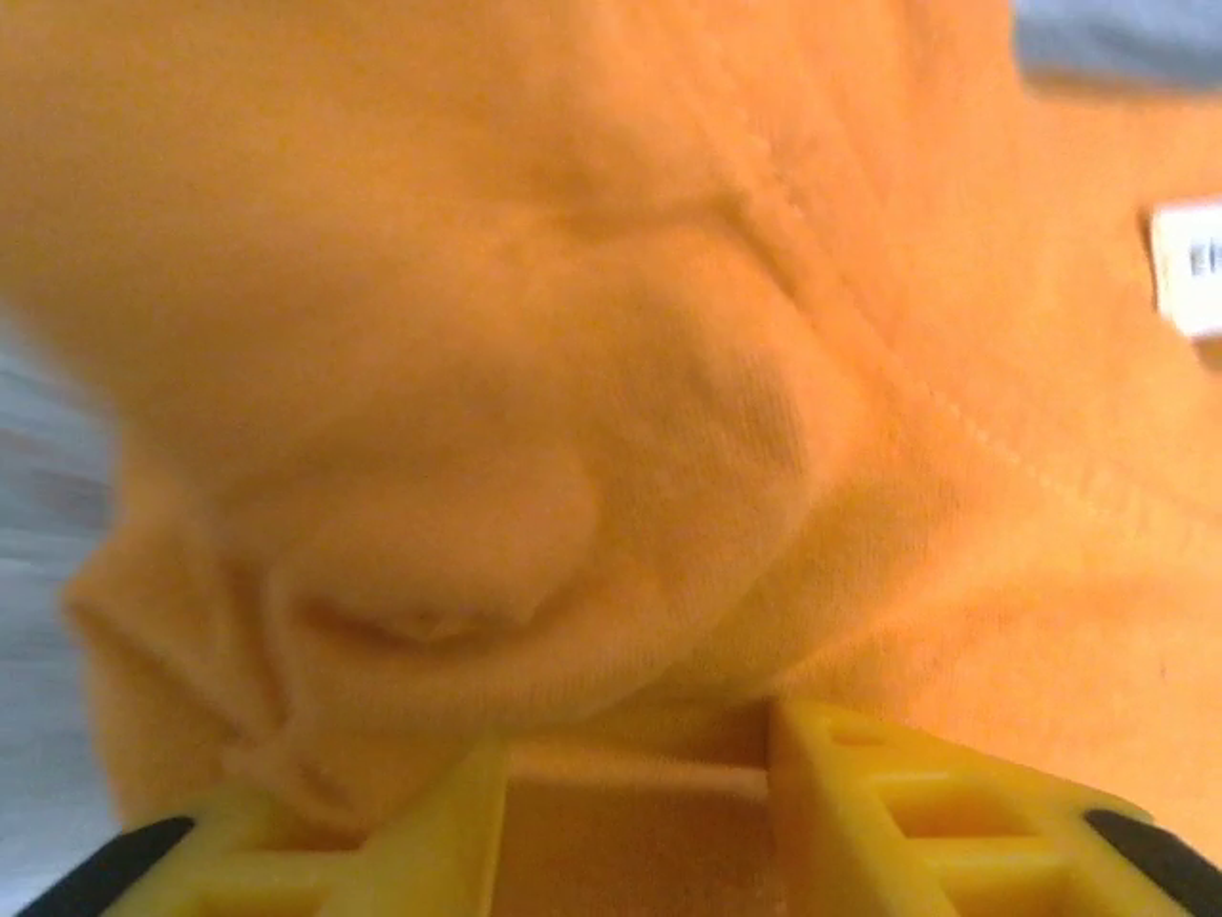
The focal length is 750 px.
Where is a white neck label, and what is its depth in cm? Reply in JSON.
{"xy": [1188, 264], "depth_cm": 11.1}
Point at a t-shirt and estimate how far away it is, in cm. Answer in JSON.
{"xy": [611, 383], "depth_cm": 8.1}
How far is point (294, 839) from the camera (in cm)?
6.9
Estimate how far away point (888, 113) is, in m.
0.09
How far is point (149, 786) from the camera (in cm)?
7.9
